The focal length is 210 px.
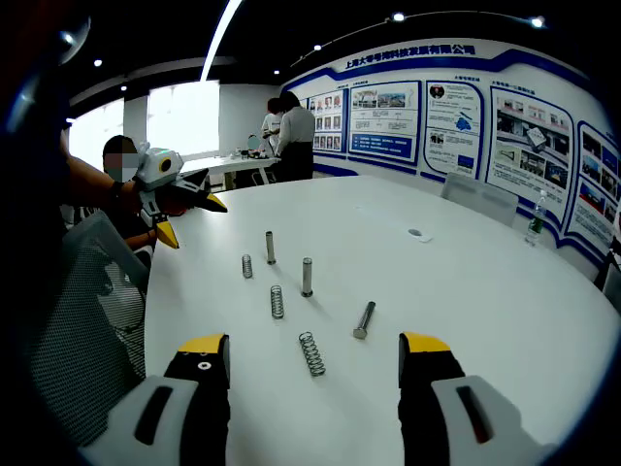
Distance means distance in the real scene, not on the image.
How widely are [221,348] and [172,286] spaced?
10.75 inches

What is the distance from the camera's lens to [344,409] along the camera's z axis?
139 mm

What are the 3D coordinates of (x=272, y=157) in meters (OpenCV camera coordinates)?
(-0.500, -0.983, 2.283)

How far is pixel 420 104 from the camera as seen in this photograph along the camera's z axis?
64.65 inches

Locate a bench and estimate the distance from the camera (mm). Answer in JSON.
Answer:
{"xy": [230, 164], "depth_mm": 1978}

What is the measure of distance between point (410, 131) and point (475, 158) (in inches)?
32.15

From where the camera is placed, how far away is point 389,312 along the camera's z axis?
0.833 feet

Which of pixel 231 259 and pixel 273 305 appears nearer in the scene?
pixel 273 305

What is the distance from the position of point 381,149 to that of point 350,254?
2.419m

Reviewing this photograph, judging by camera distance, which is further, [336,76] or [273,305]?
[336,76]

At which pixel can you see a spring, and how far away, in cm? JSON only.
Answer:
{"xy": [312, 352], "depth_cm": 19.7}

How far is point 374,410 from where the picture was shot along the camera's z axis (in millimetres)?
136

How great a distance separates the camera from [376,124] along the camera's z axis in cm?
225.2

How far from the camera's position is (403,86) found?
1713 millimetres

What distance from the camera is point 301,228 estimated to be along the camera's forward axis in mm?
484

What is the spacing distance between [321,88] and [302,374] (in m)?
3.862

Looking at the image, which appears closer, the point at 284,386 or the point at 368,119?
the point at 284,386

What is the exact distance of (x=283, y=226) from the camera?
0.495m

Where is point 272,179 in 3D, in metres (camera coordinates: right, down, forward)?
(-0.524, -0.762, 2.458)
